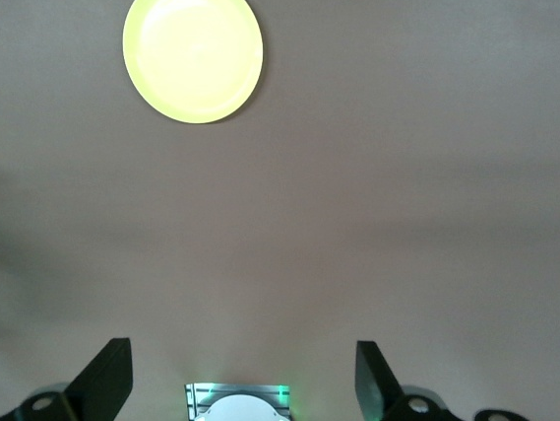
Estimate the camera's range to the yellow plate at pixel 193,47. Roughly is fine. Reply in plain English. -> I'd estimate 50 cm.
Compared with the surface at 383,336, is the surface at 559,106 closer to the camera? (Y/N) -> Y
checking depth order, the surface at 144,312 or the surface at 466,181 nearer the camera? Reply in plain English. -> The surface at 466,181, by the look of it.
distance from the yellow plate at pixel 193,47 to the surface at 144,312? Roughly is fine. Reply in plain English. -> 44 cm or so.
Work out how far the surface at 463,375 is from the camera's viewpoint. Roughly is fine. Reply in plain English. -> The depth is 69 cm.
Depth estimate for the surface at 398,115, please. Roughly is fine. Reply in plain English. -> I'd say 53 cm.
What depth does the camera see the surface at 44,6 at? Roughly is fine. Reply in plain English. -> It's roughly 49 cm from the lens.
